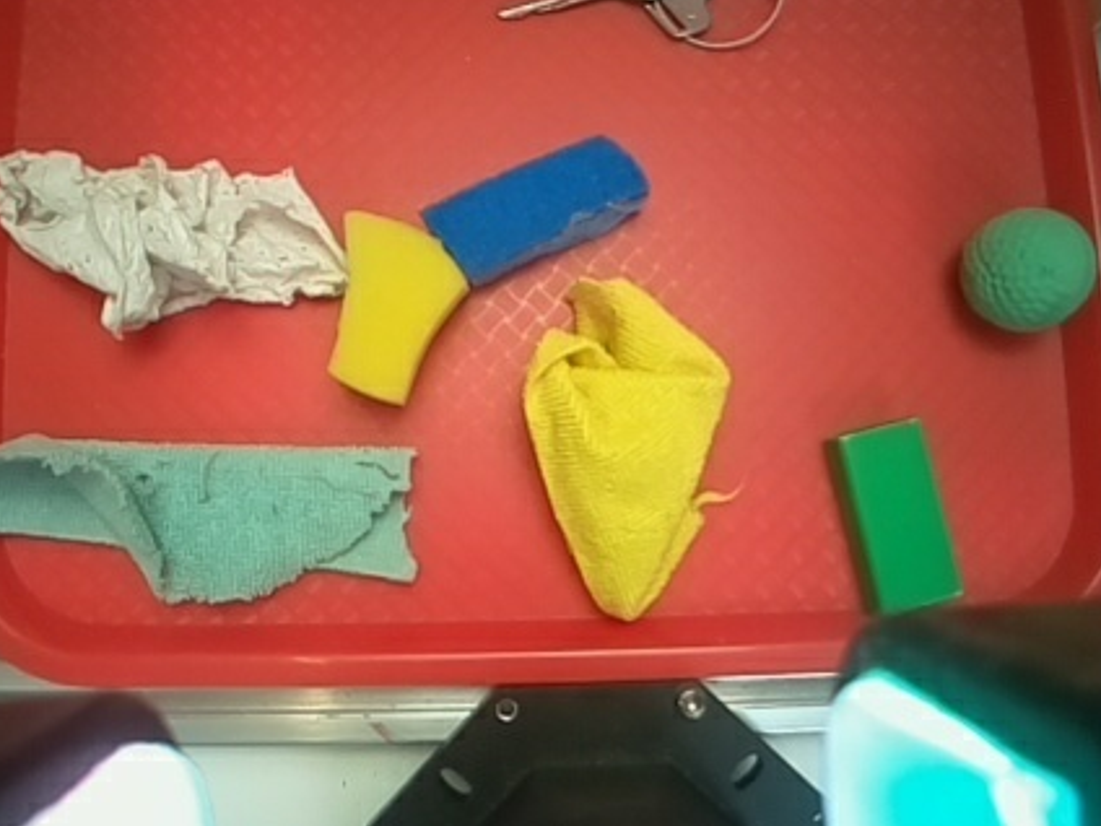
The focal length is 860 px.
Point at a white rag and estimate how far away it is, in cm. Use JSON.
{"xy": [157, 229], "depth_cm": 28.6}
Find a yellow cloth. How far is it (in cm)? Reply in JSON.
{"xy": [629, 440], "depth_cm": 25.6}
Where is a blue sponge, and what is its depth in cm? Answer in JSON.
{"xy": [533, 206], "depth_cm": 28.2}
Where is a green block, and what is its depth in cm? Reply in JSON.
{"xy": [894, 515], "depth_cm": 28.6}
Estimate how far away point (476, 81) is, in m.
0.304
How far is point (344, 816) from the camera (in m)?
0.292
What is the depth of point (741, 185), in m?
0.303
